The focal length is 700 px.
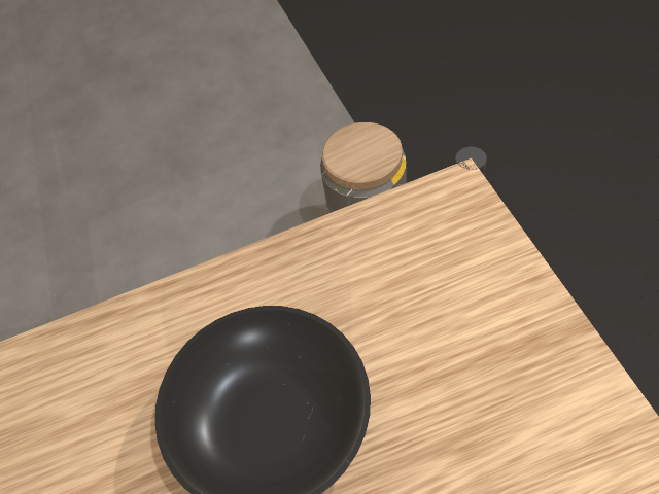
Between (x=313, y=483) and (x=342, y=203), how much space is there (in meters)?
0.397

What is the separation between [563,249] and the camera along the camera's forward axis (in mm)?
1643

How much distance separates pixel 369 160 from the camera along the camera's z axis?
70.9 centimetres

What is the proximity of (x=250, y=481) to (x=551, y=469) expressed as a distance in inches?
6.33

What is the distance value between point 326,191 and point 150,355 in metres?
0.345

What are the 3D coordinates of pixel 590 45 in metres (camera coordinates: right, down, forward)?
(0.731, -0.565, 2.005)

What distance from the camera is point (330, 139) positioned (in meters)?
0.730

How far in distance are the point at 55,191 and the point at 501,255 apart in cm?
67.1

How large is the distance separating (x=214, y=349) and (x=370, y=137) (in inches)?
14.65

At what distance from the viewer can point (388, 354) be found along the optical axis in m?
0.423

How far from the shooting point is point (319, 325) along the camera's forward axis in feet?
1.329

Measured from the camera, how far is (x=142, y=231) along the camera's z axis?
0.868 meters

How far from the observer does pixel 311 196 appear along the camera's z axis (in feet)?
2.860

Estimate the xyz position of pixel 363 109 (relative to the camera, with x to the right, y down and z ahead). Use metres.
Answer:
(0.096, -0.383, 1.960)

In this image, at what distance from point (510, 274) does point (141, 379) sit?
239 millimetres

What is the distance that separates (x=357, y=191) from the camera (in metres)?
0.709

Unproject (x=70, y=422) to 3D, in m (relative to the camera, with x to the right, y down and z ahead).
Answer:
(-0.157, 0.106, 0.419)

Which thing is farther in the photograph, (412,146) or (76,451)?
(412,146)

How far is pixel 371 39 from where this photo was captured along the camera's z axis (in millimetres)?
2119
